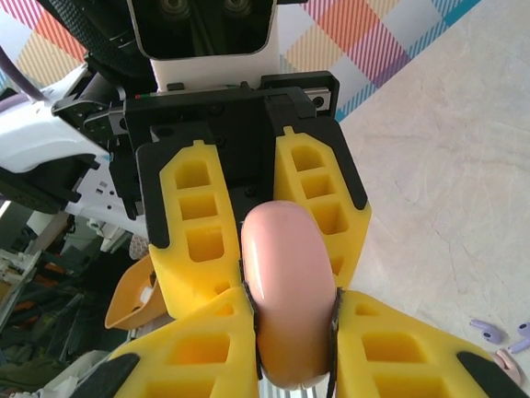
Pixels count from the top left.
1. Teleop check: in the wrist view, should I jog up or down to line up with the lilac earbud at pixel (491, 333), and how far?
For the arm to point straight at the lilac earbud at pixel (491, 333), its up/down shift in the gripper's own frame is 8.2in down.
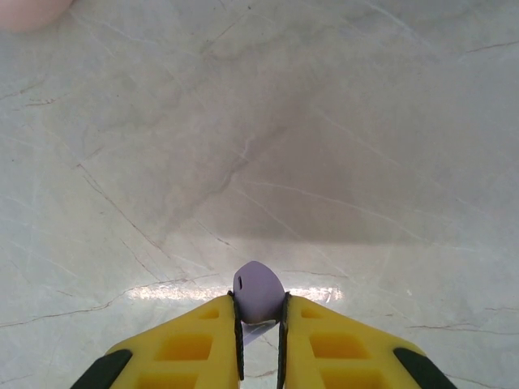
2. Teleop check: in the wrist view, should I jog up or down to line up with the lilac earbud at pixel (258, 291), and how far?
For the arm to point straight at the lilac earbud at pixel (258, 291), its up/down shift in the gripper's own frame is 0.3in up.
